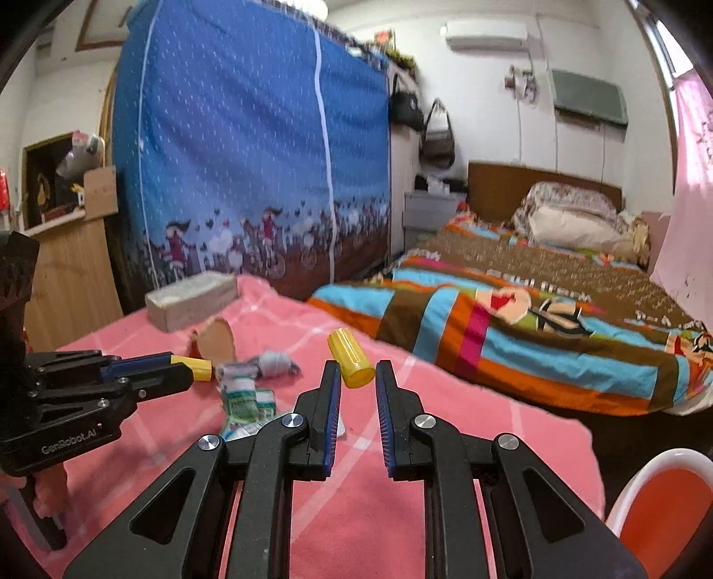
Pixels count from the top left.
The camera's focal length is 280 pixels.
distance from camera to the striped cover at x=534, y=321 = 17.8 inches
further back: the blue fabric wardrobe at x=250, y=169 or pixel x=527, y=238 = pixel x=527, y=238
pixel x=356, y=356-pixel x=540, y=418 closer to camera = pixel x=356, y=356
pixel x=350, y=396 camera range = 8.0 inches
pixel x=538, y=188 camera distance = 58.8 inches
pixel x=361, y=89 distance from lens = 47.6 inches
